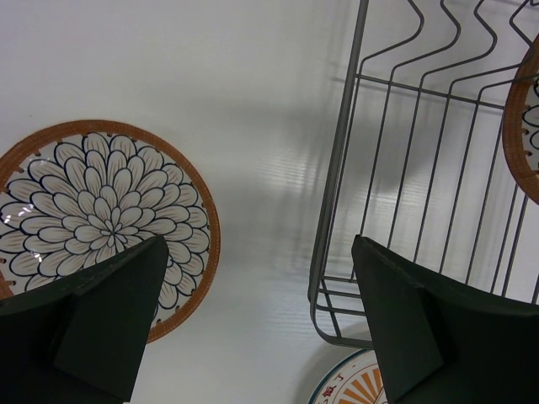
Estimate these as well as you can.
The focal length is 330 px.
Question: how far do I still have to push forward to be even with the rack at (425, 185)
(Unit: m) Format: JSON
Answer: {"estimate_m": 0.15}

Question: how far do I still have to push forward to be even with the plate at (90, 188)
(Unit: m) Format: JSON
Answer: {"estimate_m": 0.12}

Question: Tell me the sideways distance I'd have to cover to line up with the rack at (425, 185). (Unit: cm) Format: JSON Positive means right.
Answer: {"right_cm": 17}

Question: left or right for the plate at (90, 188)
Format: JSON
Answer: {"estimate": "left"}

